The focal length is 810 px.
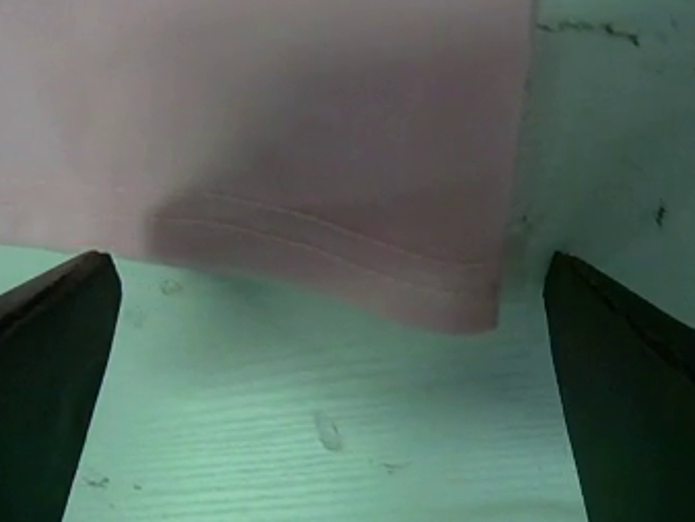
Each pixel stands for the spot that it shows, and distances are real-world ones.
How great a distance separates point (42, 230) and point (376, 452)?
90 millimetres

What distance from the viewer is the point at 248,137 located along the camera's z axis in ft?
0.47

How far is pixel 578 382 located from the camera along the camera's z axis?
0.13 metres

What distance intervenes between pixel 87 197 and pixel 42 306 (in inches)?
1.88

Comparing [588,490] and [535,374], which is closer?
[588,490]

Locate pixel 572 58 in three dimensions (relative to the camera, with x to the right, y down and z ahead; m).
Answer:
(0.034, -0.031, 0.119)

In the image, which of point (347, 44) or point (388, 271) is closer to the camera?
point (347, 44)

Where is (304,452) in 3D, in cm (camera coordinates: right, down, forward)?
(-1.0, 4.6, 19.9)

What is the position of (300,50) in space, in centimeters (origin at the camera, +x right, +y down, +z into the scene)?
(-0.8, -3.4, 12.9)

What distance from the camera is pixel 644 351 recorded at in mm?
101

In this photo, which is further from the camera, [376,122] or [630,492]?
[376,122]

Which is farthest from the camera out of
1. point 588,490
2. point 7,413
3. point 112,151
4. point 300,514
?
point 300,514

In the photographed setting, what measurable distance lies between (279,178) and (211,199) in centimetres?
1.6

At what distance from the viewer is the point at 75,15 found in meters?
0.13

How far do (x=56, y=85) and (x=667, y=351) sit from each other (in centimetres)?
11.1

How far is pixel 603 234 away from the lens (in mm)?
139

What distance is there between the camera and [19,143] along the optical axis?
15.6cm

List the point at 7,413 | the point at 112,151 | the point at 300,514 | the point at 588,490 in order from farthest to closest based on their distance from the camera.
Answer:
1. the point at 300,514
2. the point at 112,151
3. the point at 588,490
4. the point at 7,413

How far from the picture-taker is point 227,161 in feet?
0.48

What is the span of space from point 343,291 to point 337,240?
0.01 meters

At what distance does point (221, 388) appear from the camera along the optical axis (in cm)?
19.1

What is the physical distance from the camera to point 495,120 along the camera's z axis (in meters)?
0.13

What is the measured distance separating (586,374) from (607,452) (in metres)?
0.01
